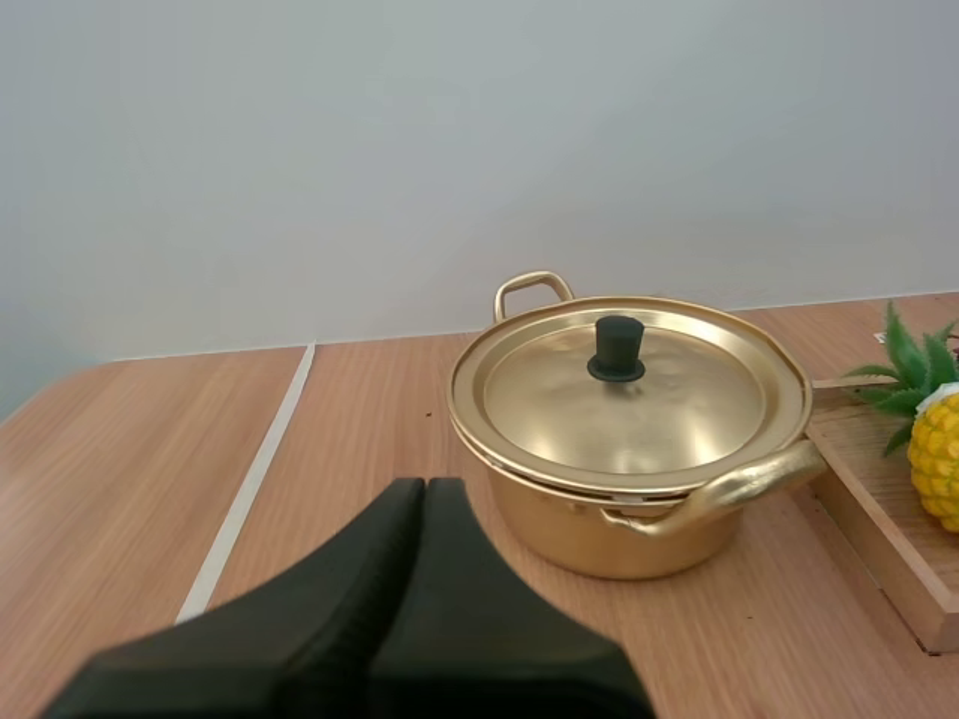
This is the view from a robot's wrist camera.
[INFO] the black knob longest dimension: 1.2 in.
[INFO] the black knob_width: 0.8 in.
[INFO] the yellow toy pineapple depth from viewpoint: 9.9 in.
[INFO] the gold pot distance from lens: 9.6 in.
